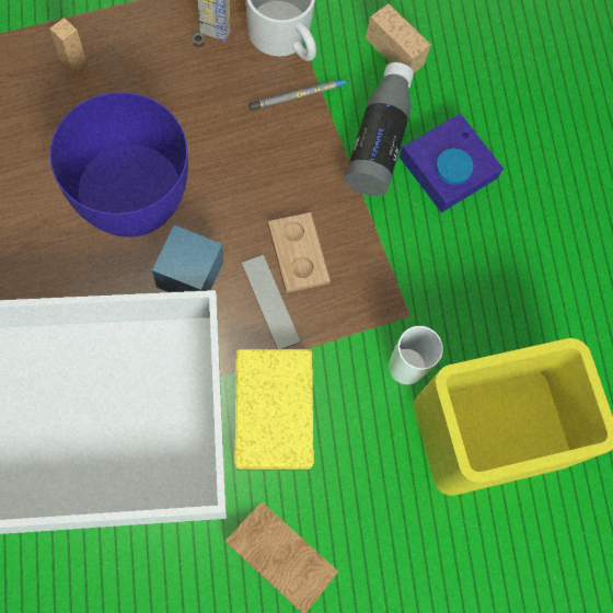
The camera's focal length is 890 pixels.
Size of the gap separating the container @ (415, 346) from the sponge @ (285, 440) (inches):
2.9 in
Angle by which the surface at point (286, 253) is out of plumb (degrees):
90 degrees
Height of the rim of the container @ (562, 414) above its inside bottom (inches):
3.6 in
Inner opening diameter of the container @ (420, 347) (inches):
1.5 in
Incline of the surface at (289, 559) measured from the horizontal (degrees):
23 degrees
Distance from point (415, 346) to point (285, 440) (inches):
6.2 in
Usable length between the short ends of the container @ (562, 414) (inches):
4.8 in
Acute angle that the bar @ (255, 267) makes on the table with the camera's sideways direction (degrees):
67 degrees
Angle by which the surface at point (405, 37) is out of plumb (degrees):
90 degrees
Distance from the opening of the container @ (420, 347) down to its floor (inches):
2.6 in
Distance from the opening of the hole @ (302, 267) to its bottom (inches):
0.3 in
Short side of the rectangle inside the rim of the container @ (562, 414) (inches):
3.3 in
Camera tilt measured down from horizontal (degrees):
72 degrees
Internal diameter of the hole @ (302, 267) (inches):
0.9 in
